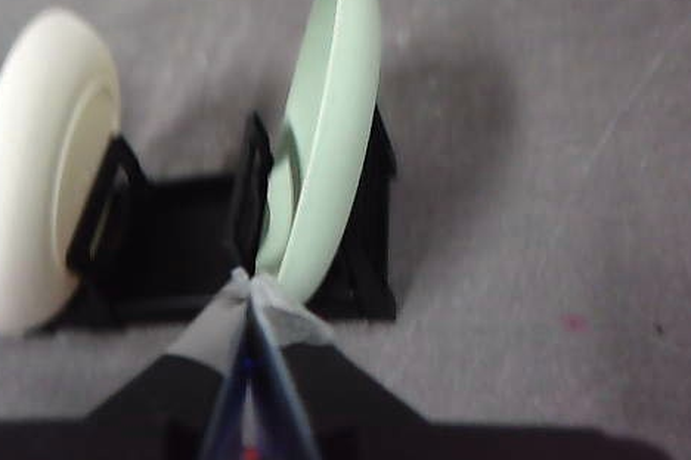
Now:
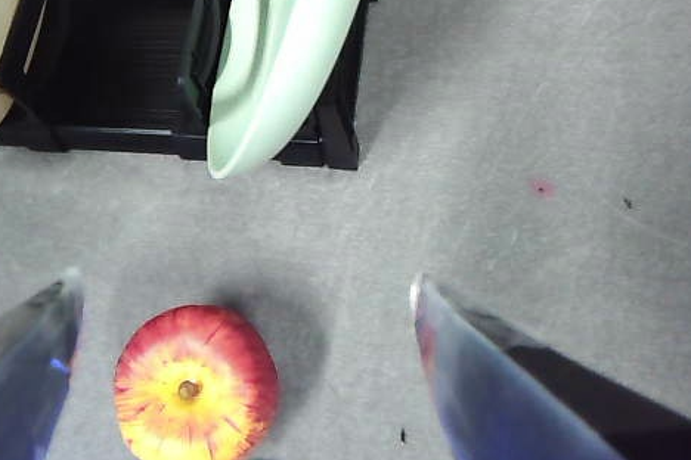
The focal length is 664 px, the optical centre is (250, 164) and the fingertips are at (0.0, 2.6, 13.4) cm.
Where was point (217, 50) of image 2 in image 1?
[258, 224]
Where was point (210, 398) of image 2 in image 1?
out of view
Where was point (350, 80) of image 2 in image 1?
[378, 236]
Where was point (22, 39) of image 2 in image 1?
[90, 229]
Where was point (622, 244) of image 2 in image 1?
[661, 368]
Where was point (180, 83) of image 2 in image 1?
[225, 245]
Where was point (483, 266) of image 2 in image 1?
[529, 401]
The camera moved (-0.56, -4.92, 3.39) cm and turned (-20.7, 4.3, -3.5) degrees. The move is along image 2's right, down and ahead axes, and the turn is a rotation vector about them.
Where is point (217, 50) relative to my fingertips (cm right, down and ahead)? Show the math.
Same point in image 1: (258, 224)
Lens distortion: small
With the camera's turn undone = (258, 224) rotated by (20.7, -4.3, 3.5) degrees = (211, -22)
Disparity in y = -22 - 50 = -72 px
Pixels from centre = -22 - 164 = -186 px
Depth = (focal length * move down - pixels from centre * move ahead) / disparity = (664 * (-4.92) - (-186) * 3.39) / (-72) = (-3266.88 - (-630.54)) / (-72) = -2636.34 / (-72) = 36.6 cm
Right of the camera = (x - centre x) * depth / focal length = (217 - 250) * 36.6 / 664 = -1.8 cm
Down from the camera = (y - centre y) * depth / focal length = (50 - 164) * 36.6 / 664 = -6.3 cm
From the fingertips = (right, down, depth) - fingertips = (-1.8, -6.3, 36.6) - (0.0, 2.6, 13.4) = (-1.8, -8.9, 23.2) cm
Between the fingers? no
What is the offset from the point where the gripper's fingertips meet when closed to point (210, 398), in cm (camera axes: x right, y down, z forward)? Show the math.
Same point in image 1: out of view, so can't triangulate
Depth ~ 27.8 cm
Right of the camera = (x - centre x) * depth / focal length = (210 - 250) * 27.8 / 664 = -1.7 cm
Down from the camera = (y - centre y) * depth / focal length = (398 - 164) * 27.8 / 664 = 9.8 cm
From the fingertips = (right, down, depth) - fingertips = (-1.7, 9.8, 27.8) - (0.0, 2.6, 13.4) = (-1.7, 7.2, 14.4) cm
Between the fingers? no
